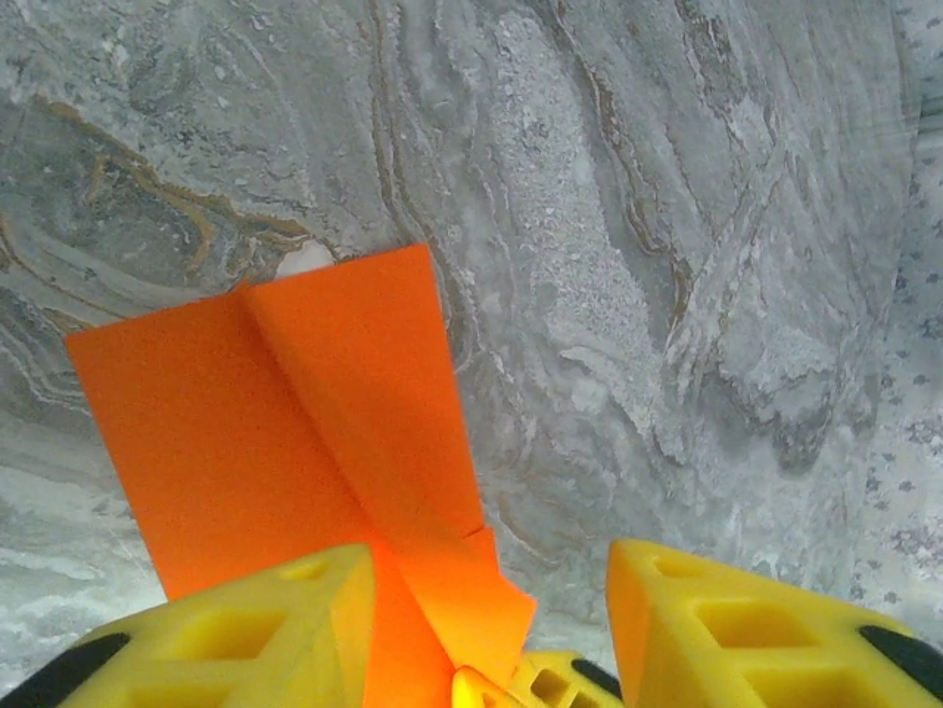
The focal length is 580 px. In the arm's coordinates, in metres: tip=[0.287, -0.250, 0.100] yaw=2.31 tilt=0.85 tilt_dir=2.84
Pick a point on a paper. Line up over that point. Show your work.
Paper: at (295, 428)
Spot straight below the gripper: (271, 475)
Gap right in the image ≈ 0.007 m
Gap up in the image ≈ 0.012 m
Image right, in the arm's axes = (cos(yaw), sin(yaw)) = (cos(2.31), sin(2.31)) = (-0.674, 0.739)
Image up, in the arm's axes = (-sin(yaw), cos(yaw)) = (-0.739, -0.674)
Move = gap right · image right + gap up · image up = 0.007 · (-0.674, 0.739) + 0.012 · (-0.739, -0.674) = (-0.014, -0.003) m
Goal = tip + move = (0.287, -0.250) + (-0.014, -0.003) = (0.273, -0.253) m
Length of the move = √((-0.014)² + (-0.003)²) = 0.014 m
Lined up to begin with (within 0.02 m)? 0.014 < 0.02, so yes
